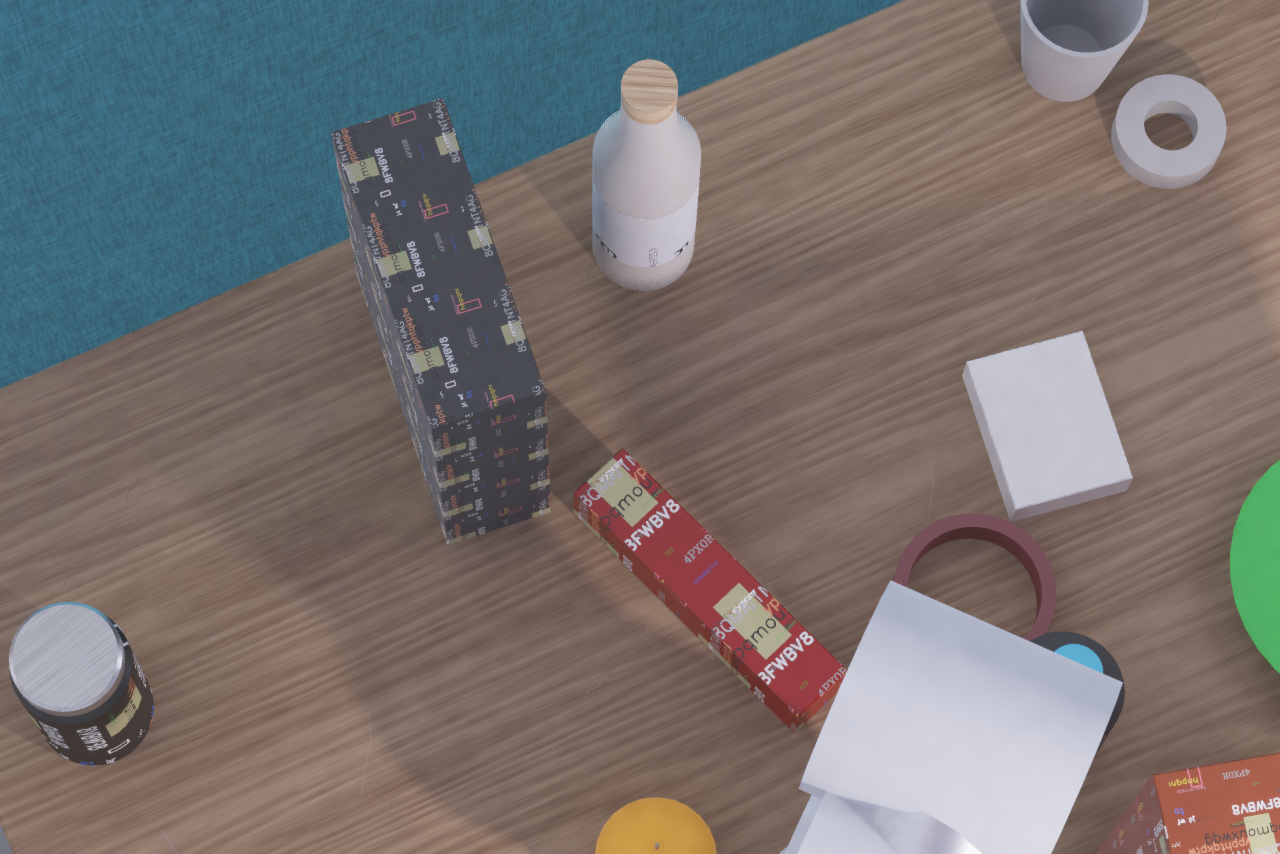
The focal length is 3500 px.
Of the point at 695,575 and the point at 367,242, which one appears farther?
the point at 695,575

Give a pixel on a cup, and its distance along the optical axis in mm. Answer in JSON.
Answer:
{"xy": [1075, 43], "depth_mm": 2100}

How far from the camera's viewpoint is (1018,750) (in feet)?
5.008

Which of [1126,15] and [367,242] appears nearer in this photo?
[367,242]

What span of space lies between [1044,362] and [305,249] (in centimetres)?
113.5

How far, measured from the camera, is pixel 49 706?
6.039 feet

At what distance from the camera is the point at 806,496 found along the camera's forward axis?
2014mm

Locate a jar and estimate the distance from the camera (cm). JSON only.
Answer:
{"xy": [81, 683], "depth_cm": 184.4}

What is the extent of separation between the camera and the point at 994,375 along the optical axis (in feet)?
6.595

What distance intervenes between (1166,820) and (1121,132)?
524 millimetres

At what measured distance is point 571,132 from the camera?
3.045m

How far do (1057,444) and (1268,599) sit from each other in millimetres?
148

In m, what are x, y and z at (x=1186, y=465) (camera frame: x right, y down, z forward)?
(0.316, 0.022, 2.023)

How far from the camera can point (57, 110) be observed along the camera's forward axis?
255.5cm

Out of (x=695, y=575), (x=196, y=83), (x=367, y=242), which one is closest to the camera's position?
(x=367, y=242)

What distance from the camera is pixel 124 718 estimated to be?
1896 millimetres

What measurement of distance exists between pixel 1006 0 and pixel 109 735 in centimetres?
69.6

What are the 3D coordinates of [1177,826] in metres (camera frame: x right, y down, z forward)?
(0.259, 0.193, 1.689)

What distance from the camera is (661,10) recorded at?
289.0cm
